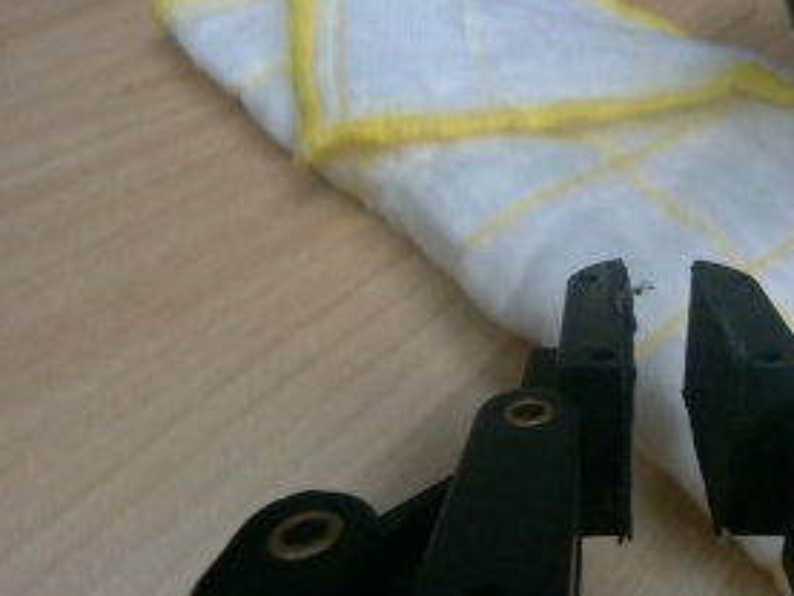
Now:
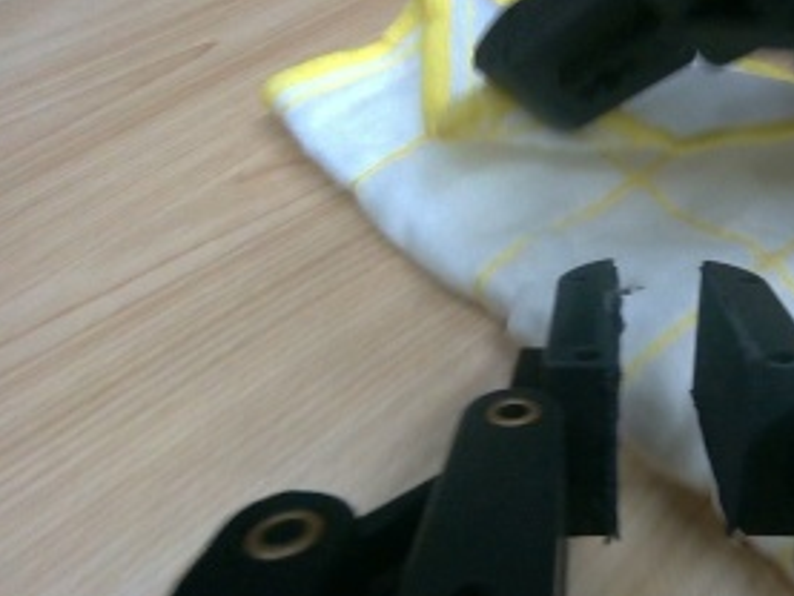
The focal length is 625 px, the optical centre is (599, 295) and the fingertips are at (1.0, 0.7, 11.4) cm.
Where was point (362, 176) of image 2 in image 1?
[248, 83]
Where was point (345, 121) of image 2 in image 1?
[235, 35]
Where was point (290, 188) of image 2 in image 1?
[179, 97]
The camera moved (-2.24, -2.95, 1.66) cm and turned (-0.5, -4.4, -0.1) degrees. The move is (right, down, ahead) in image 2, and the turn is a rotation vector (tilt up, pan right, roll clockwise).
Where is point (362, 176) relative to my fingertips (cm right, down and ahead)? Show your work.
Same point in image 1: (248, 83)
Lens distortion: small
With the camera's turn undone = (248, 83) rotated by (0.5, 4.4, 0.1) degrees = (308, 85)
Parallax in y = 85 − 176 = -91 px
Pixels from centre = 85 − 295 = -210 px
Depth = (focal length × move down − pixels from centre × move ahead) / parallax = (625 × (-2.95) − (-210) × 1.66) / (-91) = (-1843.75 − (-348.6)) / (-91) = -1495.15 / (-91) = 16.4 cm
Right of the camera = (x − centre x) × depth / focal length = (362 − 599) × 16.4 / 625 = -6.2 cm
Down from the camera = (y − centre y) × depth / focal length = (176 − 295) × 16.4 / 625 = -3.1 cm
From the fingertips = (right, down, depth) − fingertips = (-6.2, -3.1, 16.4) − (1.0, 0.7, 11.4) = (-7.2, -3.8, 5.0) cm
Would the fingertips close on that exact spot? no
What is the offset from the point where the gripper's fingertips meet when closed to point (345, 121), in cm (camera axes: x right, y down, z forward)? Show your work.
Same point in image 1: (235, 35)
Lens distortion: small
With the camera's turn undone = (235, 35) rotated by (0.5, 4.4, 0.1) degrees = (296, 39)
Parallax in y = 39 − 121 = -82 px
Pixels from centre = 39 − 295 = -256 px
Depth = (focal length × move down − pixels from centre × move ahead) / parallax = (625 × (-2.95) − (-256) × 1.66) / (-82) = (-1843.75 − (-424.96)) / (-82) = -1418.79 / (-82) = 17.3 cm
Right of the camera = (x − centre x) × depth / focal length = (345 − 599) × 17.3 / 625 = -7.0 cm
Down from the camera = (y − centre y) × depth / focal length = (121 − 295) × 17.3 / 625 = -4.8 cm
From the fingertips = (right, down, depth) − fingertips = (-7.0, -4.8, 17.3) − (1.0, 0.7, 11.4) = (-8.0, -5.5, 5.9) cm
Would the fingertips close on that exact spot? no
